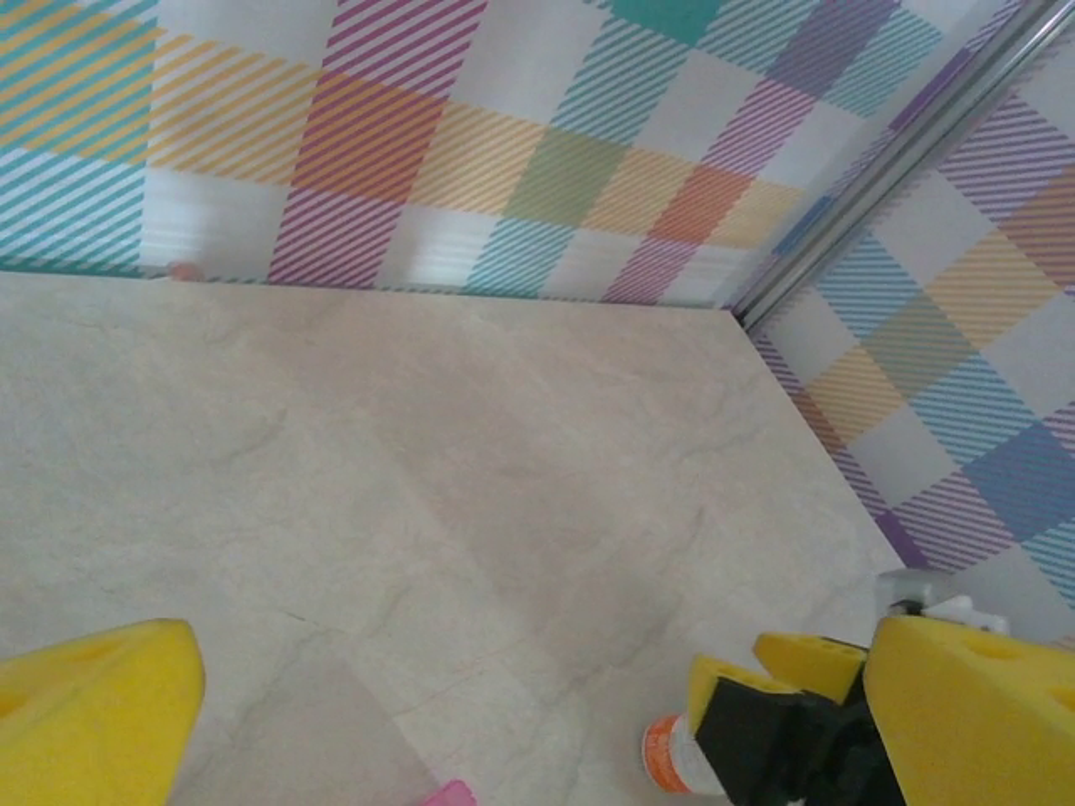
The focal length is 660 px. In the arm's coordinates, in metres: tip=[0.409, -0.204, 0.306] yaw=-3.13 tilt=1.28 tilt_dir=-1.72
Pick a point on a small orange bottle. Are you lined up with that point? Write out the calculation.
Small orange bottle: pixel (669, 756)
Spot straight below the gripper: below the image
Offset right in the image ≈ 0.221 m
Offset up in the image ≈ 0.082 m
Image right, in the arm's axes = (cos(yaw), sin(yaw)) = (cos(-3.13), sin(-3.13)) = (-1.000, -0.012)
Image up, in the arm's axes = (-sin(yaw), cos(yaw)) = (0.012, -1.000)
Move = offset right × image right + offset up × image up = 0.221 × (-1.000, -0.012) + 0.082 × (0.012, -1.000) = (-0.220, -0.085) m
Target = tip + move = (0.409, -0.204) + (-0.220, -0.085) = (0.189, -0.289) m
Length of the move = √((-0.220)² + (-0.085)²) = 0.236 m
Lined up (within 0.02 m)? 0.236 ≥ 0.02, so no
